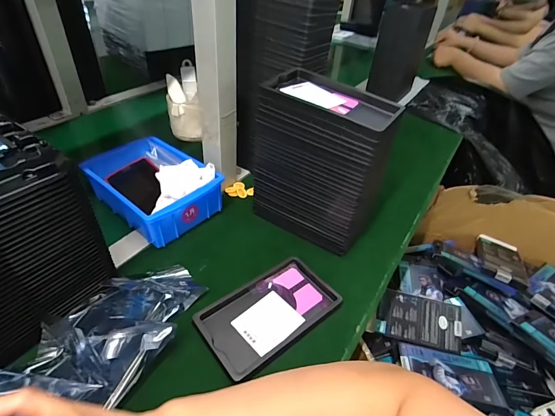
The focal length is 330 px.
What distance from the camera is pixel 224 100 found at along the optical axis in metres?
0.473

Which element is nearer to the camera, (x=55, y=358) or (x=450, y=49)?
(x=55, y=358)

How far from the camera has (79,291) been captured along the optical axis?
14.28 inches

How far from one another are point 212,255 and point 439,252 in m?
0.588

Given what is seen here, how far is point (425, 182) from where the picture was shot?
636mm

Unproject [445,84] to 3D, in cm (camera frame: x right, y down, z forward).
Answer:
(56.9, -42.0, 111.7)

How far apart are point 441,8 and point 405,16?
970 millimetres

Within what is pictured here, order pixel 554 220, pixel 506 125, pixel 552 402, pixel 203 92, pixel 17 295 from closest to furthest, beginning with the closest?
pixel 17 295, pixel 203 92, pixel 552 402, pixel 554 220, pixel 506 125

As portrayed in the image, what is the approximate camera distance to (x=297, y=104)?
38.2 cm

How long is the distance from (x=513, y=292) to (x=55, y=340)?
869 mm

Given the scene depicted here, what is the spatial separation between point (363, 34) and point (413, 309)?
148.4cm

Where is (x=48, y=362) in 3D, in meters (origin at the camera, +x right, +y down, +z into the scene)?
(-0.228, 0.154, 0.320)

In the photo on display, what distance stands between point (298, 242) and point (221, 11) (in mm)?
325

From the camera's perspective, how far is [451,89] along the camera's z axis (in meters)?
1.076

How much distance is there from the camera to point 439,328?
0.661m

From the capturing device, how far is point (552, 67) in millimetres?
1018

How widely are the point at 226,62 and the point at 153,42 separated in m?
0.588

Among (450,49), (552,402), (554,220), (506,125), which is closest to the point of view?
(552,402)

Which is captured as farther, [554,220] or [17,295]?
[554,220]

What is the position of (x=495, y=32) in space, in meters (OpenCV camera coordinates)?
(1.188, -0.955, 1.794)

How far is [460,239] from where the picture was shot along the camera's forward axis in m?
0.969

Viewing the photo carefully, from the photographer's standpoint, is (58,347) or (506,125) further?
(506,125)

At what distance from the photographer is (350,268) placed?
45.4 cm
